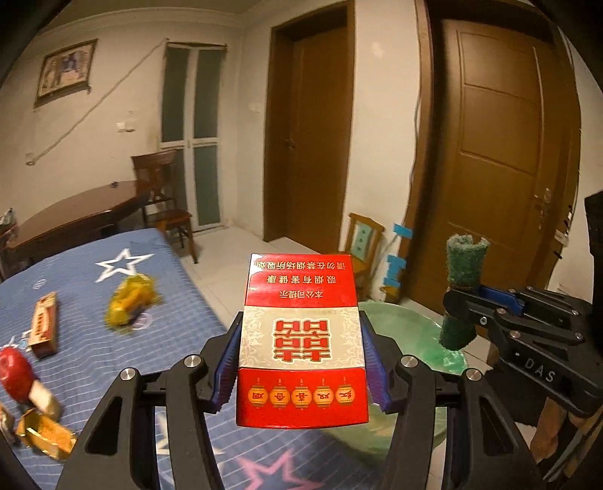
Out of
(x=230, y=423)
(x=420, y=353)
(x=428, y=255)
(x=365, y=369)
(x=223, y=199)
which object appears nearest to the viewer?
(x=365, y=369)

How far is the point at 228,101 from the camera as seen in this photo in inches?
74.01

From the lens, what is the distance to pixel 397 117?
3.203 ft

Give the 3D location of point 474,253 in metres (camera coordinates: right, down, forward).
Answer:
(0.105, -0.002, 0.112)

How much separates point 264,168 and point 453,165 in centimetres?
149.2

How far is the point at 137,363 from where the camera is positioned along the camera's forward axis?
205mm

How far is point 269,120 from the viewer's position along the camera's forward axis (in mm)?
1690

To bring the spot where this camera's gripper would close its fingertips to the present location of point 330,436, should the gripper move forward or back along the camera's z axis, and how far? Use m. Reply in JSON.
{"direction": "forward", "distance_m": 0.038}

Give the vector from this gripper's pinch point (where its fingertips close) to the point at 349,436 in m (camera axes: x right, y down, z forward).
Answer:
(0.047, 0.138, 0.039)

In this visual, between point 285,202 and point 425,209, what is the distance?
1.317 meters

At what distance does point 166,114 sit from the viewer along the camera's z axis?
1.568 meters

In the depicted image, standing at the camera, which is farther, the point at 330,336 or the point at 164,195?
the point at 164,195

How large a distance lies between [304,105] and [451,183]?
4.213ft

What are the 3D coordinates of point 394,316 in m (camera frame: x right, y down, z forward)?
(0.151, 0.097, 0.345)

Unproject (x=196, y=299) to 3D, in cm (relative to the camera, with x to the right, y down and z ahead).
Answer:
(-16.2, 6.6, 32.8)

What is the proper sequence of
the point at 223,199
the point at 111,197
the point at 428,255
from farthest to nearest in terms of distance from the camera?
the point at 223,199 > the point at 428,255 > the point at 111,197

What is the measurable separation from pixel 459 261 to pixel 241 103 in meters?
2.431

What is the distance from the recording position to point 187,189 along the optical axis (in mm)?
2073

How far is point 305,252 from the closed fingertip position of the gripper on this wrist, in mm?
1884

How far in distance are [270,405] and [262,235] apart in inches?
86.27

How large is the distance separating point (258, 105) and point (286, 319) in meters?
2.157

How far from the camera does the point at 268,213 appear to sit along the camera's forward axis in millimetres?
2085

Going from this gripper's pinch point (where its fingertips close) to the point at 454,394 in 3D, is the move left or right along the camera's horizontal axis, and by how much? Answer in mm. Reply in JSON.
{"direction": "right", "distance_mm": 53}

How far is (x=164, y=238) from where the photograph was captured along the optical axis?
51.4cm

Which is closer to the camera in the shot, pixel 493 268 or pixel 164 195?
pixel 493 268

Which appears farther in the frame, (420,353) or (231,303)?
(231,303)

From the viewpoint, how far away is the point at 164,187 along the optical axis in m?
1.787
